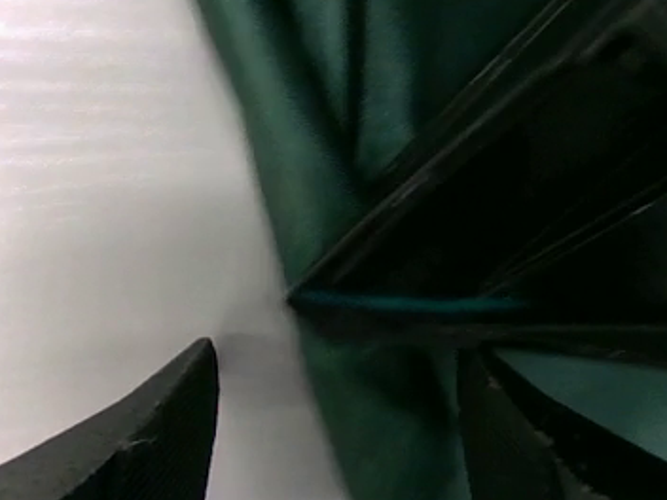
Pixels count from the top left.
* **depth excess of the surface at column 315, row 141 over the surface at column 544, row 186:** 4.3 centimetres.
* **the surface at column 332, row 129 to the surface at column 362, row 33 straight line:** 2.0 centimetres.
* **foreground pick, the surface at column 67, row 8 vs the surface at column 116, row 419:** The surface at column 116, row 419.
